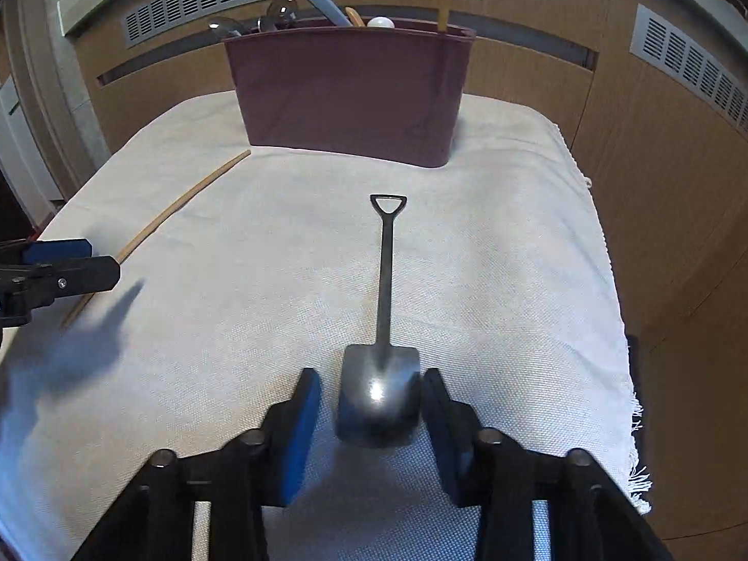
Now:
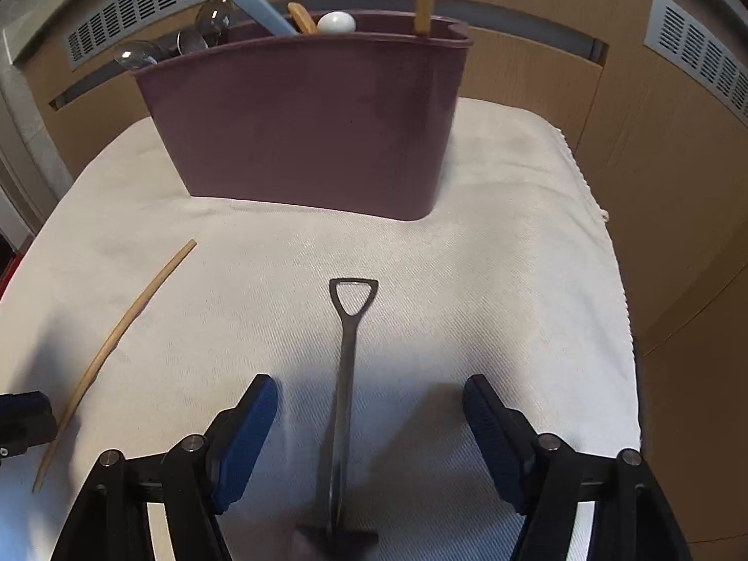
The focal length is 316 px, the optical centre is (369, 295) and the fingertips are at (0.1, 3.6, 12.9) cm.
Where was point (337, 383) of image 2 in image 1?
[378, 253]
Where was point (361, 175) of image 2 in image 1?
[395, 129]
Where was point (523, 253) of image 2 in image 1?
[518, 187]
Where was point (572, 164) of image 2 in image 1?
[562, 145]
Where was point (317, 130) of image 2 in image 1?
[365, 94]
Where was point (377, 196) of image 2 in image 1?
[404, 147]
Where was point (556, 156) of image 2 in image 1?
[547, 136]
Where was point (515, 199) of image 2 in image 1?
[512, 158]
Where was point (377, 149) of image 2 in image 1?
[408, 109]
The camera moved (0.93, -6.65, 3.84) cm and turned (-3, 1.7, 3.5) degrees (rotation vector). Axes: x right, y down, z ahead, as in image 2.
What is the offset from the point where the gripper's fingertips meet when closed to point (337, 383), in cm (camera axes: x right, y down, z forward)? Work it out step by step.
Match in image 1: (378, 253)
Lens distortion: small
Without the rotation = (378, 253) rotated by (3, -1.7, -3.5) degrees = (366, 236)
Shift in y = 236 − 383 = -147 px
Pixels from centre = 236 − 295 = -59 px
Depth = (focal length × move down − pixels from centre × move ahead) ÷ shift = (316 × (-6.65) − (-59) × 3.84) ÷ (-147) = (-2101.4 − (-226.56)) ÷ (-147) = -1874.84 ÷ (-147) = 12.8 cm
Right of the camera ≈ -1.3 cm
Down from the camera ≈ 3.7 cm
From the fingertips = (right, down, depth) − fingertips = (-1.3, 3.7, 12.8) − (0.1, 3.6, 12.9) = (-1.4, 0.1, -0.1) cm
Between the fingers? yes
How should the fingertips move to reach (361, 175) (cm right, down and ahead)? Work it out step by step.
Match in image 1: (395, 129)
Lens distortion: too large to triangulate
Depth ≈ 15.5 cm
Right of the camera ≈ -0.4 cm
Down from the camera ≈ -6.2 cm
From the fingertips = (right, down, depth) − fingertips = (-0.4, -6.2, 15.5) − (0.1, 3.6, 12.9) = (-0.5, -9.8, 2.6) cm
Between the fingers? no
